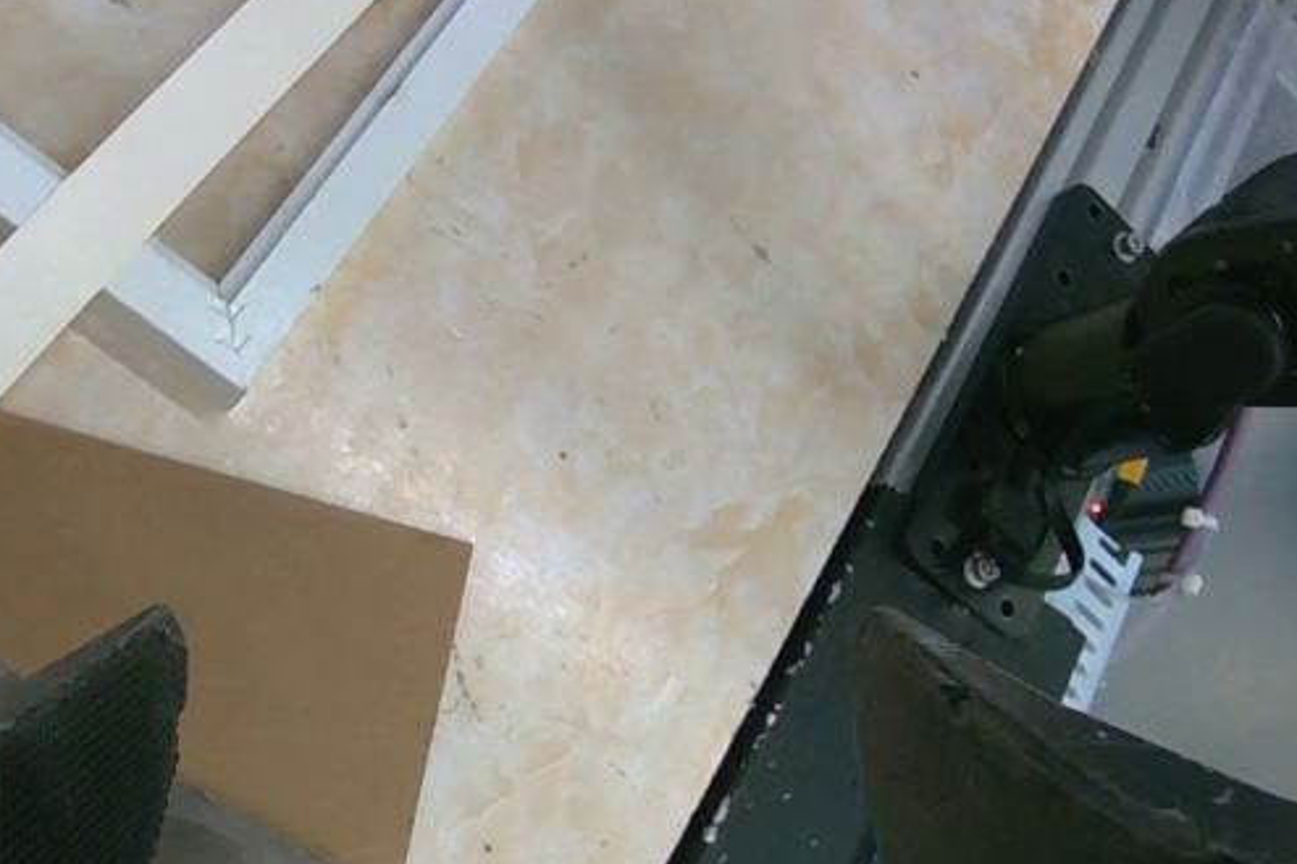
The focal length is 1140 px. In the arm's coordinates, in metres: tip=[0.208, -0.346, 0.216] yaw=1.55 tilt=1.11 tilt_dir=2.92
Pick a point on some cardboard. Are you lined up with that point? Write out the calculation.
Cardboard: at (61, 531)
Spot straight below the gripper: (252, 683)
Error right in the image ≈ -0.055 m
Error up in the image ≈ 0.040 m
Image right, in the arm's axes = (cos(yaw), sin(yaw)) = (cos(1.55), sin(1.55)) = (0.021, 1.000)
Image up, in the arm's axes = (-sin(yaw), cos(yaw)) = (-1.000, 0.021)
Move = error right × image right + error up × image up = -0.055 × (0.021, 1.000) + 0.040 × (-1.000, 0.021) = (-0.041, -0.054) m
New position = tip + move = (0.208, -0.346) + (-0.041, -0.054) = (0.167, -0.400) m
Length of the move = √((-0.041)² + (-0.054)²) = 0.068 m
Lined up (within 0.02 m)? 0.068 ≥ 0.02, so no
